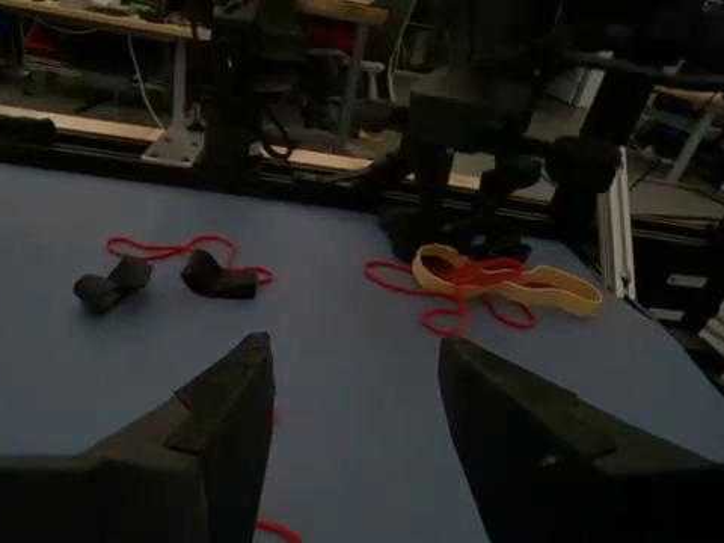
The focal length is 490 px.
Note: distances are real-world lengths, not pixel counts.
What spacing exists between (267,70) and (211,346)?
0.887ft

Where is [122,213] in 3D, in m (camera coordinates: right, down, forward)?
(-0.200, -0.049, 0.392)

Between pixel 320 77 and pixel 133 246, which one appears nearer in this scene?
pixel 133 246

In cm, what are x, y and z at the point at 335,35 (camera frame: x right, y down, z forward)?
(-14.5, -126.3, 261.1)

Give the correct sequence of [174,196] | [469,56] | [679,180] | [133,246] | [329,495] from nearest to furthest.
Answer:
[329,495], [469,56], [133,246], [174,196], [679,180]

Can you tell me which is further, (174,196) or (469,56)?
(174,196)

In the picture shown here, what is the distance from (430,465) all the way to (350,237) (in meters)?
0.241

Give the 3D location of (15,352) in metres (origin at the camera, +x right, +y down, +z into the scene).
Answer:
(-0.181, 0.042, 0.238)

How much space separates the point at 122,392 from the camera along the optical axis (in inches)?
9.11

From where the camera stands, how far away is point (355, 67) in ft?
8.715

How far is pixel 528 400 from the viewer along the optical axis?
0.077m

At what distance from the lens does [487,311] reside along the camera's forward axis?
14.89 inches

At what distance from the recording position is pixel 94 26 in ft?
7.203

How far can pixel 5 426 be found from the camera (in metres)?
0.201

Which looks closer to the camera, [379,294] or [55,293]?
[55,293]

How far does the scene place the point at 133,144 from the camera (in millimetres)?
482

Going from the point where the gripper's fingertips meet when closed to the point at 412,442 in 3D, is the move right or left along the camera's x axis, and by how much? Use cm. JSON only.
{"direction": "right", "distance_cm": 2.5}

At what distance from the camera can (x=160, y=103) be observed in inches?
107.57

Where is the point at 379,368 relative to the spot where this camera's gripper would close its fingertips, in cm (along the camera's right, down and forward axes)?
(1.0, 3.8, 18.3)

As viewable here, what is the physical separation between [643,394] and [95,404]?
325mm

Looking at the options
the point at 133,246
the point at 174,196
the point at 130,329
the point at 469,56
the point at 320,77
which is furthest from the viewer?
the point at 320,77

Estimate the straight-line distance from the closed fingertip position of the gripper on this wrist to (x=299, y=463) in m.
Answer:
0.134

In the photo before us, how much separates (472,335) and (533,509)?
0.276 meters

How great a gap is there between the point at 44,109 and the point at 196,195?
3.391 metres

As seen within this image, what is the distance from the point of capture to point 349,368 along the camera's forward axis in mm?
287

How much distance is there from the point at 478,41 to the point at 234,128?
235 mm

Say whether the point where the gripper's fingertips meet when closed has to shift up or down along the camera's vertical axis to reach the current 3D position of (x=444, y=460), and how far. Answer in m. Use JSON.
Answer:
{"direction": "down", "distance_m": 0.073}
